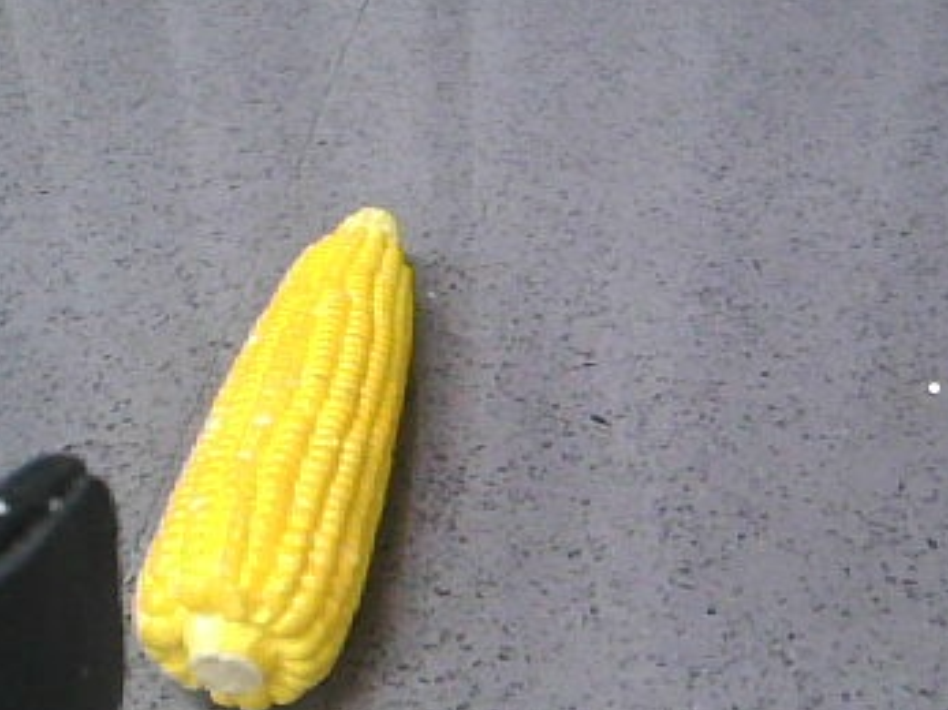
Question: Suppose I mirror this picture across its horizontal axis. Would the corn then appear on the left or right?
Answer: left

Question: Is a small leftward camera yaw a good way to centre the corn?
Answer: yes

